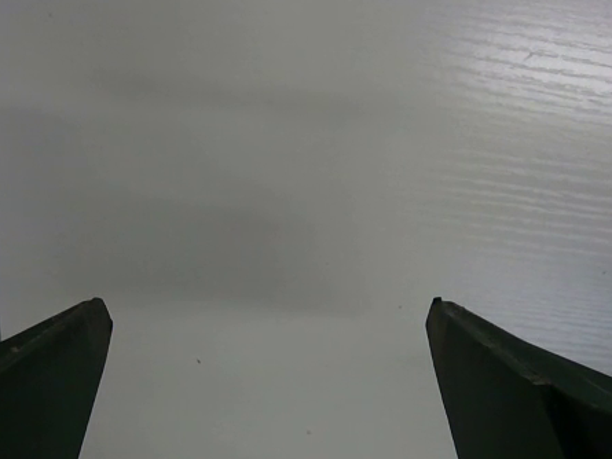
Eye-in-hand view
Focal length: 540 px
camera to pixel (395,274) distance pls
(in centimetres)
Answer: 25.0 centimetres
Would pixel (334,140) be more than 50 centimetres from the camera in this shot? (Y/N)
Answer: N
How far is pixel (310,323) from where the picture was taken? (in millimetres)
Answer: 262 millimetres
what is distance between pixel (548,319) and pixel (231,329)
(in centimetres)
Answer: 15.0 centimetres
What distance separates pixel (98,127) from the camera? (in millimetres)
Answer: 242 millimetres
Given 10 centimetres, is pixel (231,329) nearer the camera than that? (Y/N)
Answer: N
